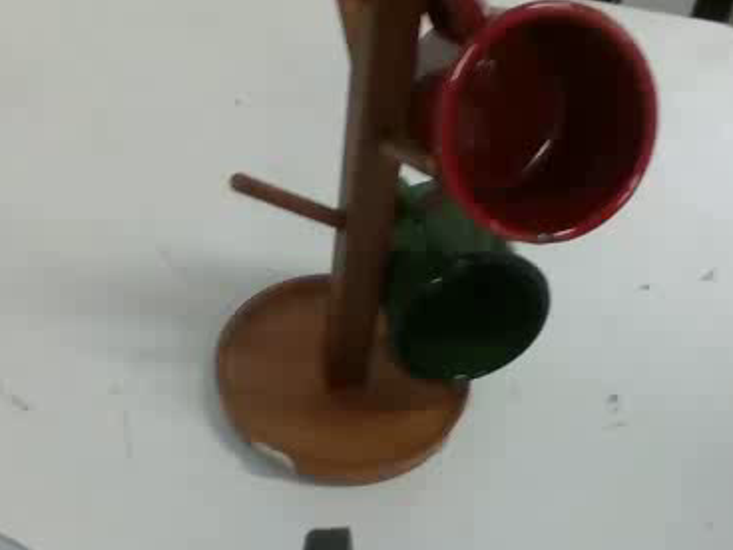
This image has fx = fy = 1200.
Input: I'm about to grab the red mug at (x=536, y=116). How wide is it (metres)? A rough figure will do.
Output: 0.10 metres
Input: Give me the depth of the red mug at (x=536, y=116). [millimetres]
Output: 586 millimetres
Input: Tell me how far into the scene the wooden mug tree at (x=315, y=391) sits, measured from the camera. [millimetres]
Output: 684 millimetres
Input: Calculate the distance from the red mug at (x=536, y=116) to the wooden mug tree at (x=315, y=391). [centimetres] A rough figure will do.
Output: 20 centimetres
